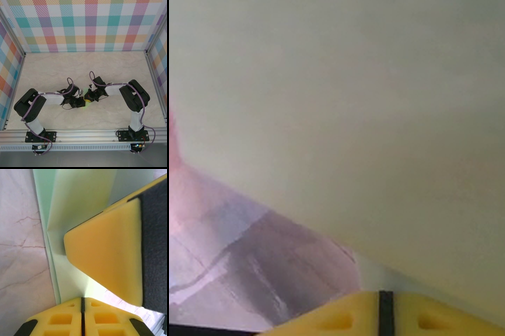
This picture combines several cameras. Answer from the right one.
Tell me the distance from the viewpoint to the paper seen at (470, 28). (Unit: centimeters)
5.5cm
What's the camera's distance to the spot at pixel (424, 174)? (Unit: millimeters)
74mm
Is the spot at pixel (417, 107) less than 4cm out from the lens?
no
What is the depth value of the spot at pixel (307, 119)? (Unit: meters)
0.092m
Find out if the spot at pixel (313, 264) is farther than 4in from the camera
yes
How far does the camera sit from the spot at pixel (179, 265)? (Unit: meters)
0.254m
